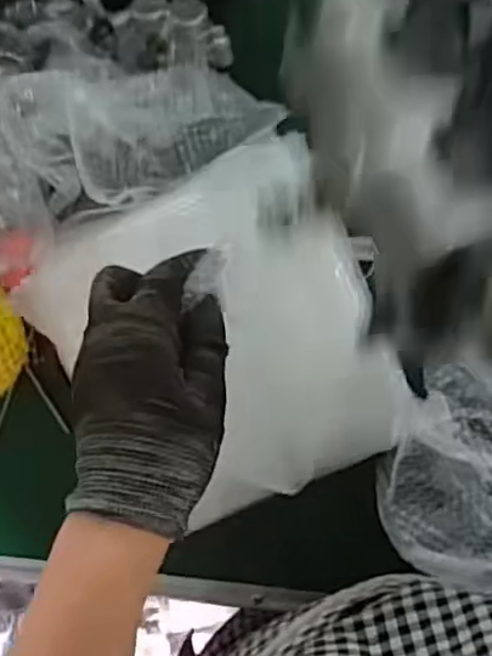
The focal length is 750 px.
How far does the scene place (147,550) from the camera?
30.6cm

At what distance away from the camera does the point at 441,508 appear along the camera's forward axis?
446 millimetres

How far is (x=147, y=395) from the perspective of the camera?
314mm

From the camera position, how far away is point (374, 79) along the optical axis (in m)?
0.21

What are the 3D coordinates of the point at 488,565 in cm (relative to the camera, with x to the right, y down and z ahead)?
(13.6, 13.4, 40.9)

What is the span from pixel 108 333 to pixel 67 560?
0.326ft

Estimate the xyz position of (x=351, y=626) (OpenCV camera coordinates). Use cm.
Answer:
(5.0, 14.0, 33.9)

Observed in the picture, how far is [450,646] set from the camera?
0.30 meters

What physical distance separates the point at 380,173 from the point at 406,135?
11 millimetres

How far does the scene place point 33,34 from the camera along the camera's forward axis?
0.58m

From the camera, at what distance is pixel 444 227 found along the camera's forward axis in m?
0.20

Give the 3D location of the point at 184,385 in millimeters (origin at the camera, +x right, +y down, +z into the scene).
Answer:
(-27, 26, 325)

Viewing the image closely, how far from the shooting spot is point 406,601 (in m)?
0.34

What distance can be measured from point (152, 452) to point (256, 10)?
1.407 ft

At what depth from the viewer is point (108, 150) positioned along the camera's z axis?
1.727 ft
